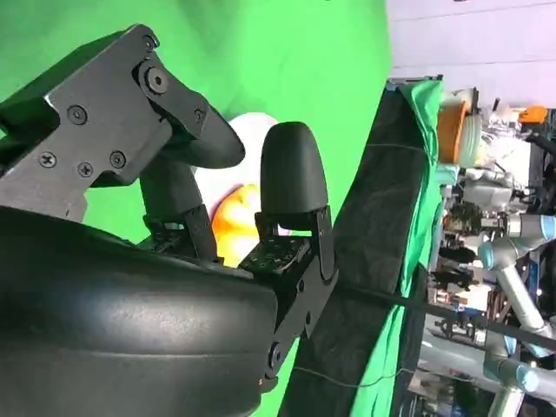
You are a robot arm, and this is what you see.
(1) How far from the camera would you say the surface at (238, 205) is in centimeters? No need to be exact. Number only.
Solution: 33
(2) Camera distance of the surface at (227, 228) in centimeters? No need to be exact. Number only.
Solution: 32
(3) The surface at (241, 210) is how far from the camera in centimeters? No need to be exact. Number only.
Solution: 33
